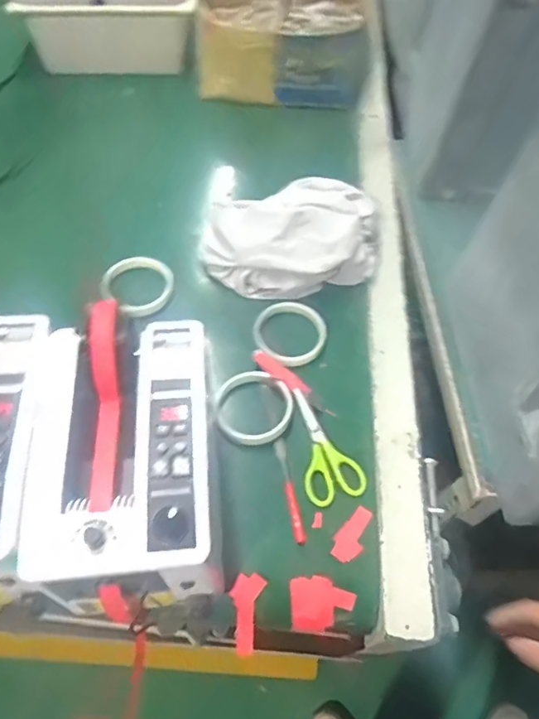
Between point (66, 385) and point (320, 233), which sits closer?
point (66, 385)

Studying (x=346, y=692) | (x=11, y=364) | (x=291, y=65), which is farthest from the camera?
(x=346, y=692)

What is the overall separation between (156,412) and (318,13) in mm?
789

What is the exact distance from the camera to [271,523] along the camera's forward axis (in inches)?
20.45

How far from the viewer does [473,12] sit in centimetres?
66.0

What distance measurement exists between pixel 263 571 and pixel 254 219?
40.7 centimetres

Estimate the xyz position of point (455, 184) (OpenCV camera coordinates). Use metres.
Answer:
(0.261, -0.245, 0.748)

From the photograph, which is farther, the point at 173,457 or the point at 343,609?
the point at 343,609

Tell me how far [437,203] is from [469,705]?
0.983 metres

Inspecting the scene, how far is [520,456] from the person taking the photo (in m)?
0.543

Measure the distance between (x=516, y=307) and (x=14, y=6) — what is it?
2.811 ft

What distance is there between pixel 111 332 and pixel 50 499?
14.4cm

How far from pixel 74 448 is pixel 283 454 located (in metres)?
0.224

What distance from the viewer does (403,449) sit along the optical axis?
1.865 feet

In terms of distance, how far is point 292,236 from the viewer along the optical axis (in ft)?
2.096

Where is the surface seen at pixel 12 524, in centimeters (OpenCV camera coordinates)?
(-18.2, 11.7, 37.6)

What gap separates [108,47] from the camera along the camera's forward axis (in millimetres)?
901

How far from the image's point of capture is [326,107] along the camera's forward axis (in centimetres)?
90.1

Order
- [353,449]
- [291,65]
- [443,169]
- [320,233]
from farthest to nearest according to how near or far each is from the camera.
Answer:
[291,65] > [443,169] > [320,233] > [353,449]

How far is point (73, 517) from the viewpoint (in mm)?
383

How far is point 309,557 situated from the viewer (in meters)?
0.509

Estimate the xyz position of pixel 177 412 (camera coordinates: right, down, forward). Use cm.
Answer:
(-7.4, 4.3, 42.6)

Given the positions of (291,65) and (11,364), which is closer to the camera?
(11,364)
